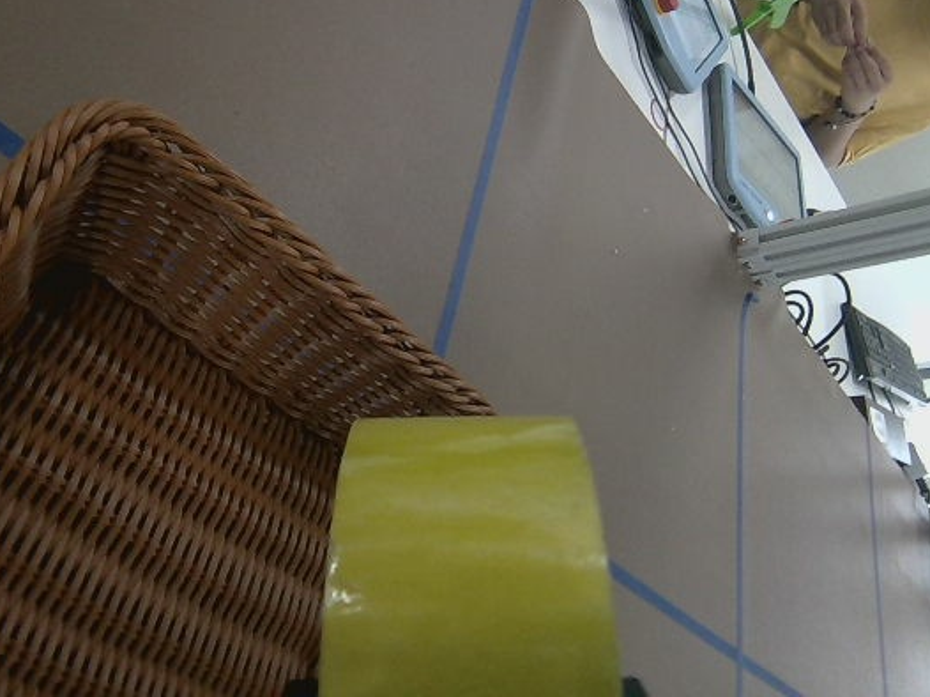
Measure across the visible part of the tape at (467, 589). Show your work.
Actual size: about 4.0 cm
Edges: (329, 557), (605, 557)
Apparent size = 605 - 329 = 276 px
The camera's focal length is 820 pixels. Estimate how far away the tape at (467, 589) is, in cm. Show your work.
Distance from the camera = focal length * actual size / apparent size = 820 * 4.0 / 276 = 11.9 cm
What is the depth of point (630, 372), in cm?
59.5
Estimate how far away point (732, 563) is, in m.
0.641
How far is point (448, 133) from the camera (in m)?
0.497
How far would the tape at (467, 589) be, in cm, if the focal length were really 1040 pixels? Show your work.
Distance from the camera = focal length * actual size / apparent size = 1040 * 4.0 / 276 = 15.1 cm
